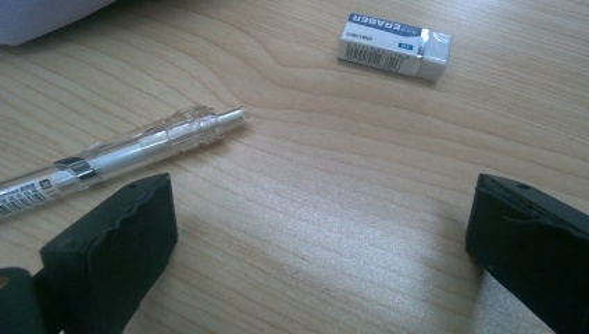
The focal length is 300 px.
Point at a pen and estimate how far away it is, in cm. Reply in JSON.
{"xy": [195, 127], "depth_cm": 10.6}
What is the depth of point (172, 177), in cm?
10.6
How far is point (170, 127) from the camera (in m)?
0.106
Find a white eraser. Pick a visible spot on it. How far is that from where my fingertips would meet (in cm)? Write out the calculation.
Where the fingertips would meet: at (317, 184), depth ≈ 11.2 cm
White eraser: at (393, 46), depth ≈ 12.0 cm
Ahead = object depth − fingertip depth = 12.0 − 11.2 = 0.8 cm
Right of the fingertips ≈ 3.1 cm
Down from the fingertips ≈ -5.4 cm
Distance = √(ahead² + right² + down²) = √(0.8² + 3.1² + (-5.4)²) = 6.3 cm
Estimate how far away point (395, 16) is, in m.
0.145
